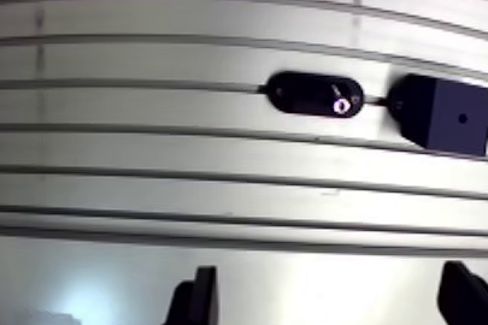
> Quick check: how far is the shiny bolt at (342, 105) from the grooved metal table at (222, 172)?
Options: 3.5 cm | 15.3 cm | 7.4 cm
15.3 cm
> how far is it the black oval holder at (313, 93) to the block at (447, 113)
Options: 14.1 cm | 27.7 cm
14.1 cm
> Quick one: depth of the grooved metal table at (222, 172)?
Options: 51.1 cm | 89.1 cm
51.1 cm
